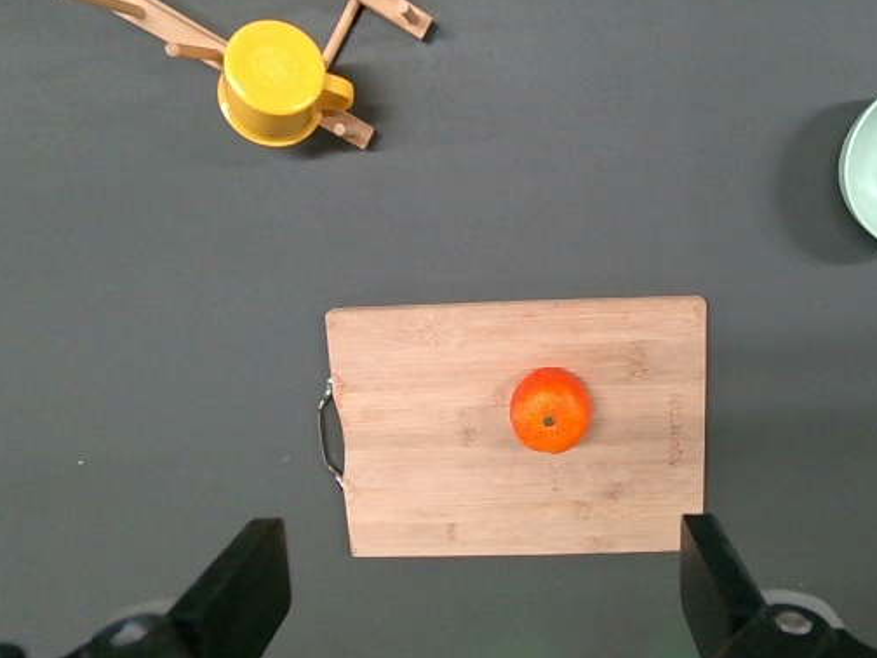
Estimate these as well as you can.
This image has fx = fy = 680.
Operator: Ignore everything else; how wide is the board at (418, 404)?
(A) 0.535 m
(B) 0.121 m
(C) 0.198 m
(D) 0.326 m
Robot: D
Operator: Now find how far the board at (418, 404) is from the orange at (548, 411).
(A) 0.404 m
(B) 0.134 m
(C) 0.233 m
(D) 0.077 m
Robot: B
